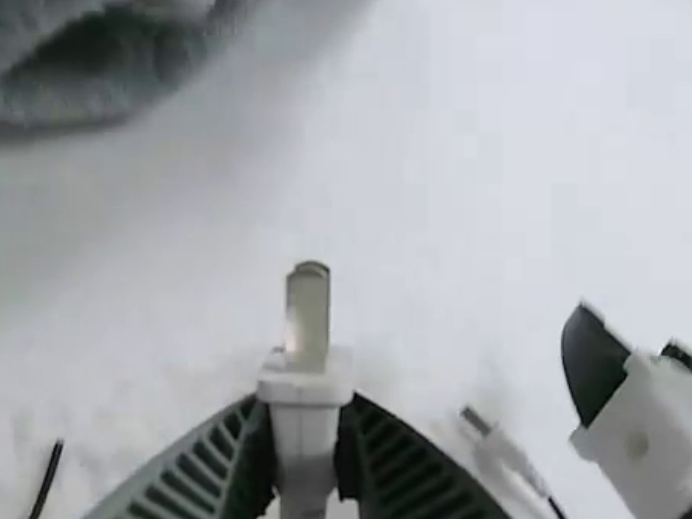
<question>how far the loose plug at (492,444) from point (364,182)
1. 349 mm 2. 96 mm 3. 228 mm 4. 148 mm</question>
<answer>4</answer>
<question>how far the grey cloth at (70,5) from the table at (530,143)
1. 280 mm 2. 472 mm</question>
<answer>1</answer>
<question>how far the white plug at (302,382) from point (168,185)
1. 233 mm 2. 533 mm 3. 352 mm</question>
<answer>1</answer>
<question>how far point (316,336) from point (329,13)
1. 344 mm 2. 161 mm 3. 75 mm</question>
<answer>1</answer>
<question>how far point (372,496) from point (399,16)
1. 191 mm 2. 394 mm 3. 93 mm 4. 45 mm</question>
<answer>2</answer>
